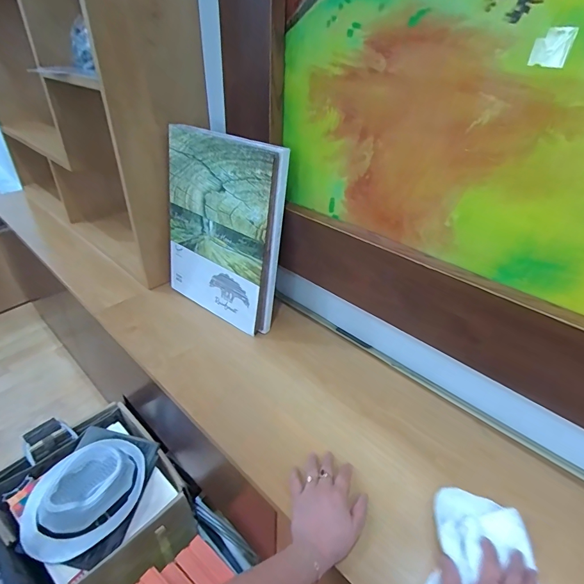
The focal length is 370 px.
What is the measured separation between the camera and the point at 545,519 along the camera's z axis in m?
0.555

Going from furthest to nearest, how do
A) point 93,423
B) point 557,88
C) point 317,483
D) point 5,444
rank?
point 5,444, point 93,423, point 317,483, point 557,88

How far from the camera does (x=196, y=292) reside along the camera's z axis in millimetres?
958

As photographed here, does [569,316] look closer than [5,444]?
Yes

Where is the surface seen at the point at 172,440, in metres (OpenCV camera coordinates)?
(-0.328, 0.408, 1.024)

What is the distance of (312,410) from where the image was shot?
0.746 metres

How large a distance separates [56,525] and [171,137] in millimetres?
885

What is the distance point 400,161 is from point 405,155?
0.011m

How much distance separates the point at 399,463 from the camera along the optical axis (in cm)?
64.1

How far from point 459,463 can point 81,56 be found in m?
1.273

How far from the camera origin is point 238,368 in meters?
0.781

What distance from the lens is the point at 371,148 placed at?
61.8cm

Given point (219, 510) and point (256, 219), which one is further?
point (219, 510)

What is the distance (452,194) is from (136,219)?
0.751m

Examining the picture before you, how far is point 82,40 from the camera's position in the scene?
0.984m

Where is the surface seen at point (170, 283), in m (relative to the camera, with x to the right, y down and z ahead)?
(-0.326, -0.023, 1.001)

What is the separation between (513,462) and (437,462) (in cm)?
12.1

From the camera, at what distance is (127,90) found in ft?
2.664

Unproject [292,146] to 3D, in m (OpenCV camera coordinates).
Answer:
(0.002, -0.290, 0.744)

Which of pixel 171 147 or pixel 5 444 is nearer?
pixel 171 147

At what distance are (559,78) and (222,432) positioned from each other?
735 millimetres

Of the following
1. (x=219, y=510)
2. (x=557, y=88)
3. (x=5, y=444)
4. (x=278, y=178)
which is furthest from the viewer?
(x=5, y=444)

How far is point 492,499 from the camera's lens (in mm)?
561
